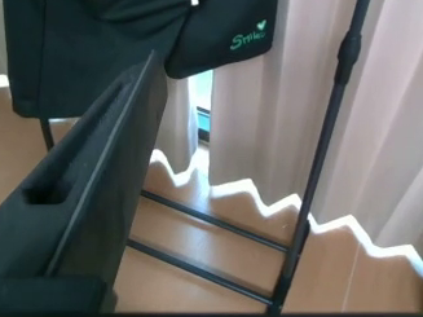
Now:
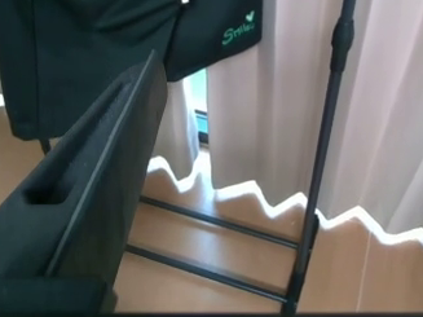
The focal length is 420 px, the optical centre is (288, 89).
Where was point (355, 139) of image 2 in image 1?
[353, 148]
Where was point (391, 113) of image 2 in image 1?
[391, 126]
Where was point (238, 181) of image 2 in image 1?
[234, 179]
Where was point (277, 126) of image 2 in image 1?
[277, 129]
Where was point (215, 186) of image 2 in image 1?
[211, 183]
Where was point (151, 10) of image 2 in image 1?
[161, 8]
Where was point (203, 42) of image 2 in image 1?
[211, 44]
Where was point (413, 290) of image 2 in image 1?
[397, 304]
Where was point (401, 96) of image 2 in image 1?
[402, 110]
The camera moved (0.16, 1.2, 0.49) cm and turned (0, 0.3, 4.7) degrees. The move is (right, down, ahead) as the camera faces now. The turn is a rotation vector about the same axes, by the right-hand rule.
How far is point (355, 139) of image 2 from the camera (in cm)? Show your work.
In image 1: (353, 148)
Lens distortion: small
With the camera's turn undone = (353, 148) rotated by (0, -0.3, -4.7) degrees = (355, 143)
Shift in y = 143 − 139 = 4 px, too small to triangulate
Depth ≈ 109.7 cm
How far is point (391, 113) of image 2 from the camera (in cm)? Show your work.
In image 1: (391, 126)
Lens distortion: small
With the camera's turn undone = (391, 126) rotated by (0, -0.3, -4.7) degrees = (391, 117)
Shift in y = 117 − 113 = 4 px, too small to triangulate
Depth ≈ 109.6 cm
